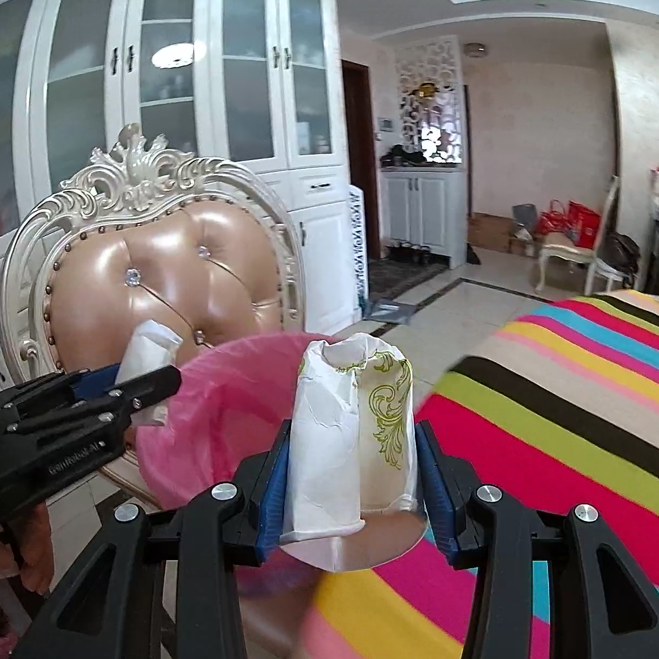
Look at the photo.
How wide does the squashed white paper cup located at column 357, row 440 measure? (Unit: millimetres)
40
